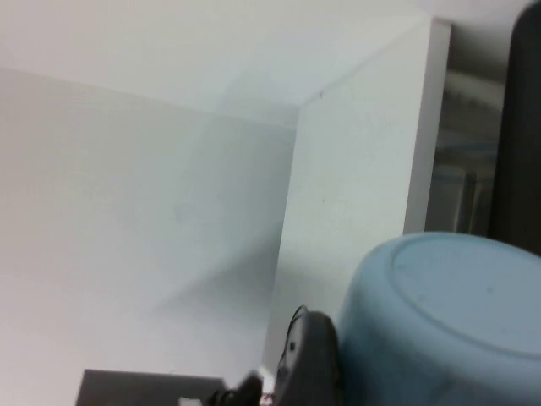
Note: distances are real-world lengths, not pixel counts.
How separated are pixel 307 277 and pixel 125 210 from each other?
1.074ft

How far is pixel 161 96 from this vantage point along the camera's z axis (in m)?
0.831

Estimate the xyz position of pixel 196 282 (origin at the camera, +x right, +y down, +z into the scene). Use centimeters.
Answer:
(-11.9, 12.9, 90.2)

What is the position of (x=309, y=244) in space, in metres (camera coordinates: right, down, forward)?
(0.073, 0.055, 0.801)

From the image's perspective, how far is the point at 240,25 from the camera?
0.602 m

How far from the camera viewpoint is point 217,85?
0.772 meters

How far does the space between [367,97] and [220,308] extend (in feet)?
1.497

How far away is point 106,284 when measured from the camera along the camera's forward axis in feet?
2.793

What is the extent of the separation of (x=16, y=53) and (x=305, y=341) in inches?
30.06

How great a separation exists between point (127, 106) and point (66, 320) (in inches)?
14.33

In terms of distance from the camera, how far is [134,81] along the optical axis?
78.6cm

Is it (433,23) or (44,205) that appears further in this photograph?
(44,205)

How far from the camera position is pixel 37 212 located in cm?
82.0

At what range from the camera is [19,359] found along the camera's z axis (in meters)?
0.808

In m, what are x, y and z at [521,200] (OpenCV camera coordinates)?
(0.279, -0.009, 0.557)

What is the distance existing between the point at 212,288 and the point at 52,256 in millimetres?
270

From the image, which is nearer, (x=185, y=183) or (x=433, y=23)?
(x=433, y=23)

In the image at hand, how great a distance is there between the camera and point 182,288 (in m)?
0.893

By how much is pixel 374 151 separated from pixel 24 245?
0.558 meters

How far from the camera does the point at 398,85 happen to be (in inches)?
24.18

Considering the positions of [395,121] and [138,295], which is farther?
[138,295]
